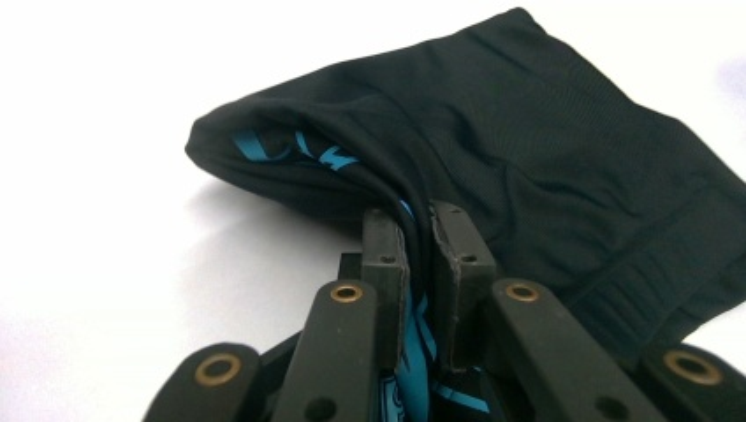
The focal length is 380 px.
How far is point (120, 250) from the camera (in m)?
0.12
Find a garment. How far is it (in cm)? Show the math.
Pixel: (475, 120)
Endpoints: (329, 67), (714, 314)
Size in pixels = sqrt((714 - 329)**2 + (314 - 67)**2) = 457 px
Real size ~ 17.9 cm
Depth = focal length * real size / size in pixels = 380 * 17.9 / 457 = 14.9 cm
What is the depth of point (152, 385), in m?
0.11
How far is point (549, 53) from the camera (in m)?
0.19
